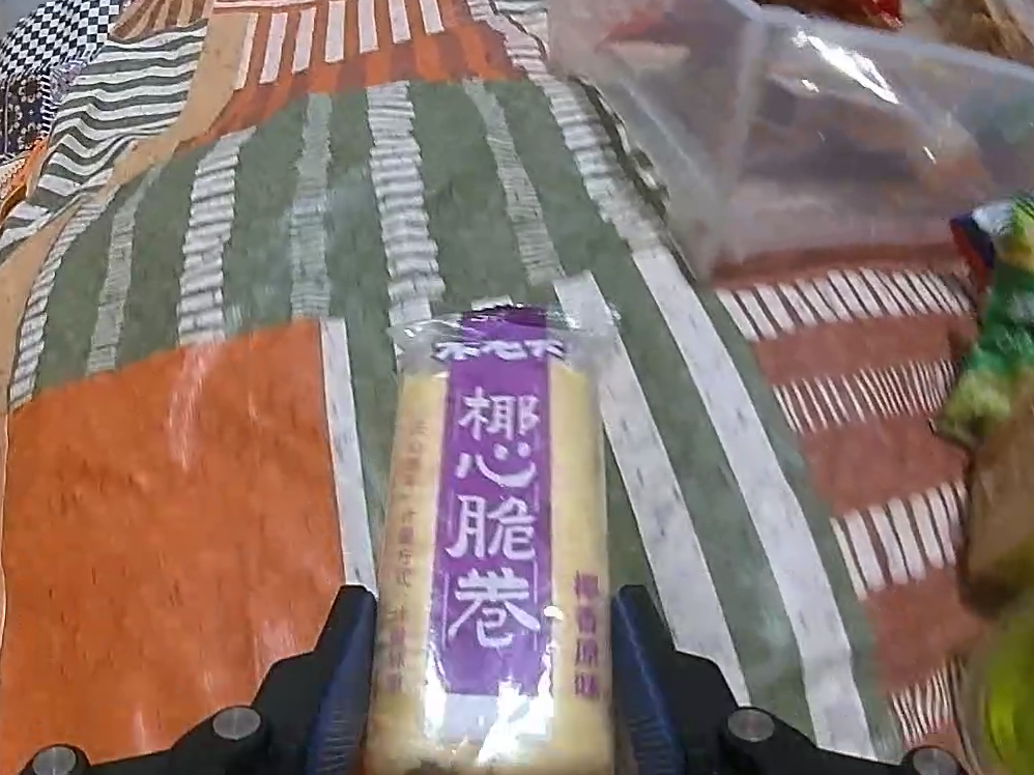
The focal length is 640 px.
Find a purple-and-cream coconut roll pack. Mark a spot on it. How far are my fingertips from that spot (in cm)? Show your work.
Where the fingertips would meet: pixel (497, 609), depth: about 13.1 cm
Purple-and-cream coconut roll pack: pixel (492, 561), depth: about 11.3 cm
Forward = object depth - fingertip depth = 11.3 - 13.1 = -1.8 cm
Right of the fingertips: about -0.1 cm
Down from the fingertips: about -1.4 cm
Straight-line distance = sqrt(forward^2 + right^2 + down^2) = sqrt((-1.8)^2 + (-0.1)^2 + (-1.4)^2) = 2.3 cm
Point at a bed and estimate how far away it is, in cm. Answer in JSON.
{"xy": [104, 519], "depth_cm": 14.4}
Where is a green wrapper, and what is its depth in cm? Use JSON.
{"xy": [1026, 312], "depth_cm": 11.0}
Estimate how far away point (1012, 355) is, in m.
0.12
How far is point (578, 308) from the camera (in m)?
0.17
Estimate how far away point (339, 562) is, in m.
0.14
